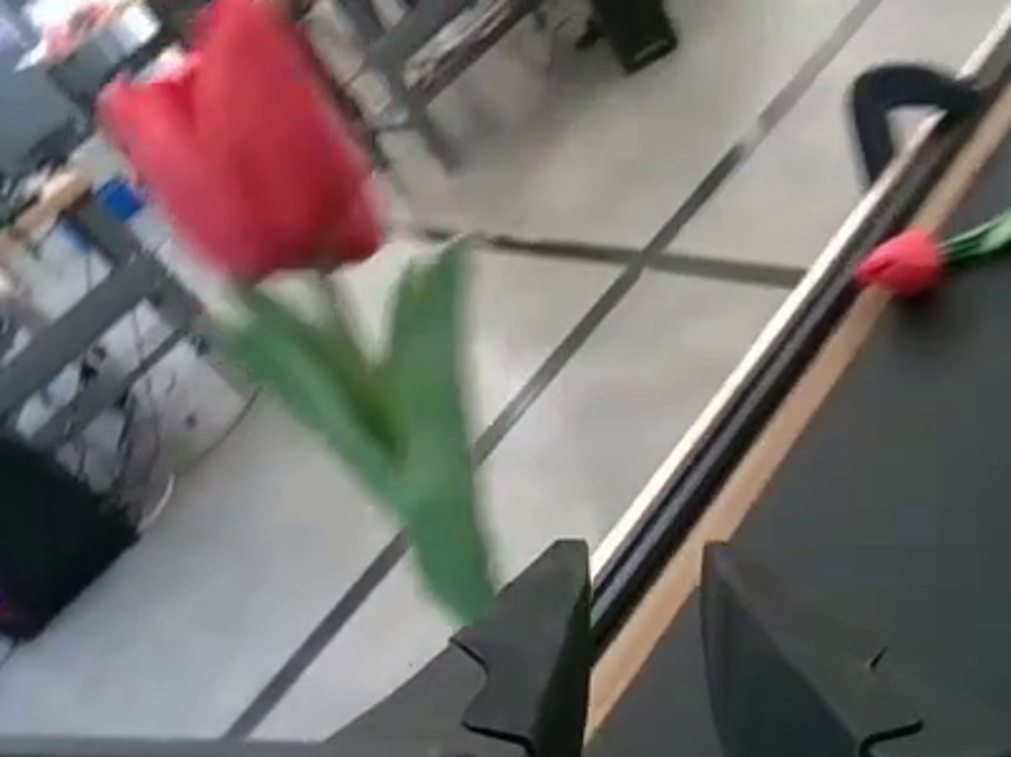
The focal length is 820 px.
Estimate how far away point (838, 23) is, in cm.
272.2
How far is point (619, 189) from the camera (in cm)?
269.9
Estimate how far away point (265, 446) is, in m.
2.715
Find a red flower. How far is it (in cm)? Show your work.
Position in the image: (901, 267)
Opposite edges: (867, 286), (939, 250)
Size in pixels = √((939 - 867)² + (286 - 250)²) = 80 px
Actual size ≈ 4.2 cm
Distance from the camera = focal length · actual size / size in pixels = 820 · 4.2 / 80 = 43.0 cm
